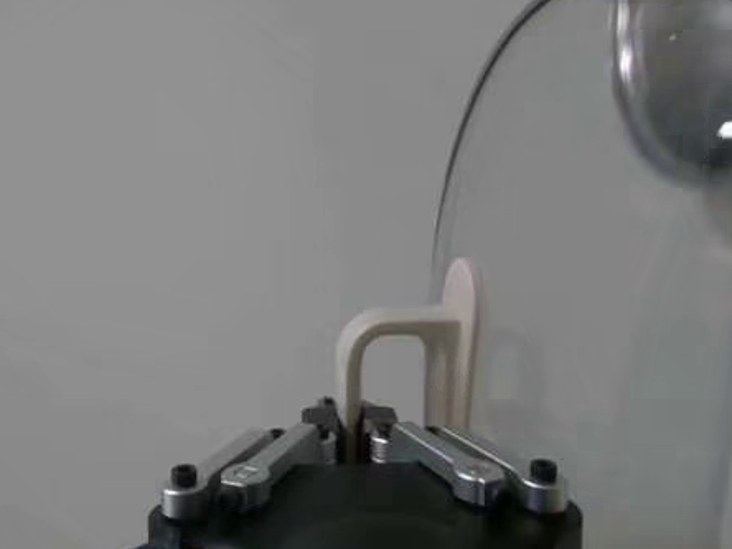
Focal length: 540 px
Range to the surface at (441,53), in millimetres?
The surface at (441,53) sits about 550 millimetres away.

Find the depth of the surface at (32,178). I need it in millimetres.
The surface at (32,178) sits about 621 millimetres away.

Is the surface at (218,215) nearer to the point the photo was taken from than the surface at (10,487)? Write 1 for yes and 0 for no.
1

Is it the surface at (277,0) or the surface at (192,370) that's farther from the camera?
It would be the surface at (192,370).

In this picture, how far from the camera is the surface at (28,411), in millimetres?
Roughly 675 millimetres from the viewpoint.

Let me check the distance from the surface at (277,0) to the surface at (192,370). I need it in millimetres.
About 424 millimetres.

